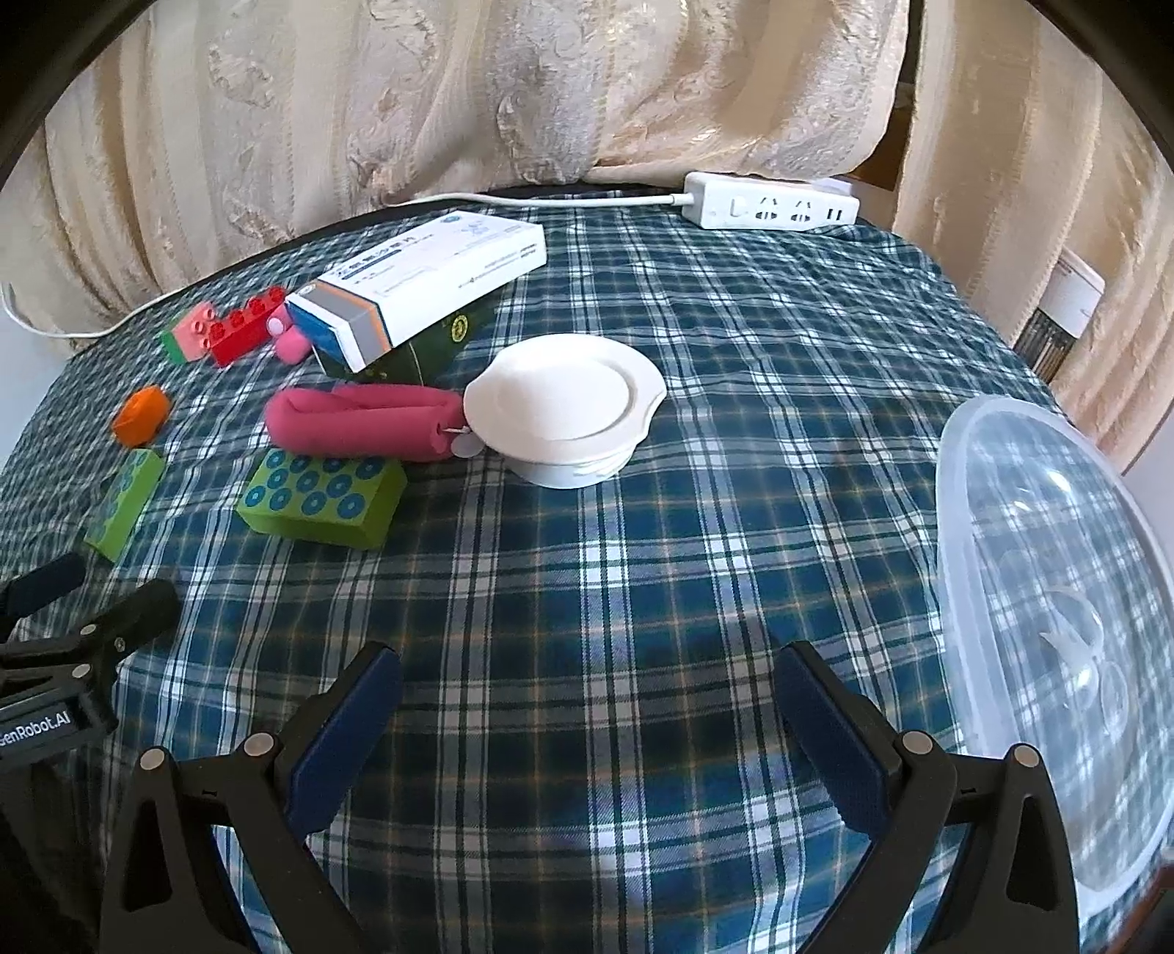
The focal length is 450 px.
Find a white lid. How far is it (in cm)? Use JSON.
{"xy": [556, 398], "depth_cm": 14.3}
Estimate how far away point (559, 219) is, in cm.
30.0
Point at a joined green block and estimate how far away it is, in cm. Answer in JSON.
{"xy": [340, 501], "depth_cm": 12.6}
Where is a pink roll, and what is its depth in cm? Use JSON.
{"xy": [401, 422], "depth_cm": 13.1}
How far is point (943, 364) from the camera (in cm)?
19.8
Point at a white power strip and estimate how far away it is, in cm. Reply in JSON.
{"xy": [723, 200], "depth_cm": 27.6}
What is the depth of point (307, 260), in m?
0.296
